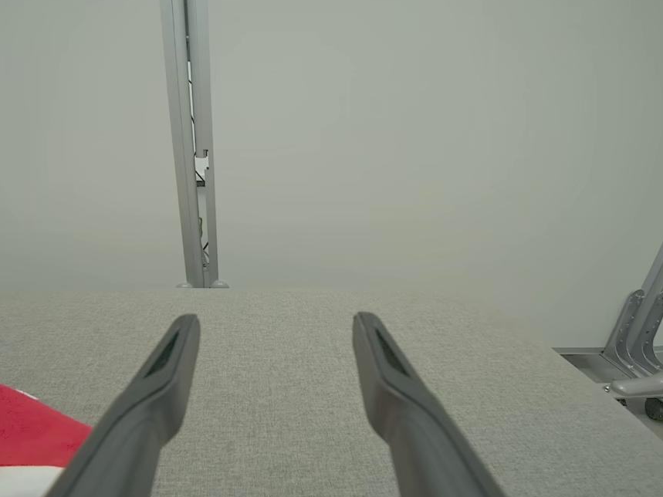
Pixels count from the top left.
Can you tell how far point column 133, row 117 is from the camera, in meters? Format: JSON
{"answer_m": 0.641}
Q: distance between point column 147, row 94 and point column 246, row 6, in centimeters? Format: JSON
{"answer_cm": 21.7}
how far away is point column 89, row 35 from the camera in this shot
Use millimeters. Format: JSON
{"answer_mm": 592}
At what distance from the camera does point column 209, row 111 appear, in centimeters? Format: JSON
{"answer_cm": 67.4}
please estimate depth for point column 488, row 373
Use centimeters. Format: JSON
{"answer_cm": 36.1}
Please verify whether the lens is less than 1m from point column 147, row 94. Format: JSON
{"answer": true}
